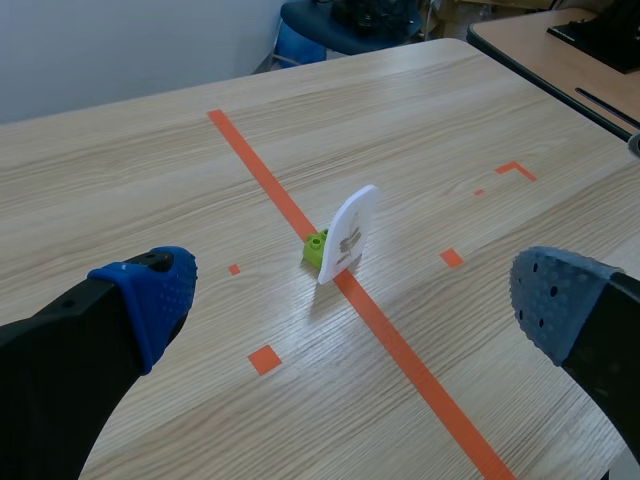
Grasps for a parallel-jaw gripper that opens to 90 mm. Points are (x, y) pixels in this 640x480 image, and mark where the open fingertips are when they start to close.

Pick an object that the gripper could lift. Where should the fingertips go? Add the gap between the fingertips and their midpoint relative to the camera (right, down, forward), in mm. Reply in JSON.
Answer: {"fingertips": [[314, 243], [386, 203]], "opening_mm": 81, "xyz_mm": [24, -21, 326]}

